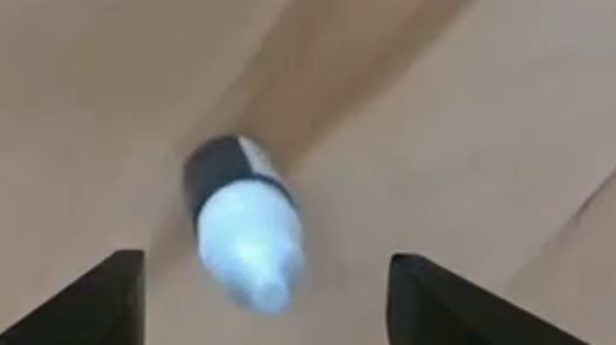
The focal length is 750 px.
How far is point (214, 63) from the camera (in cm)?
14.7
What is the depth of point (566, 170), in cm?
16.4
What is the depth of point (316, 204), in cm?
16.0
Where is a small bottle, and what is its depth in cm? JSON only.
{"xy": [244, 211], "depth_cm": 12.1}
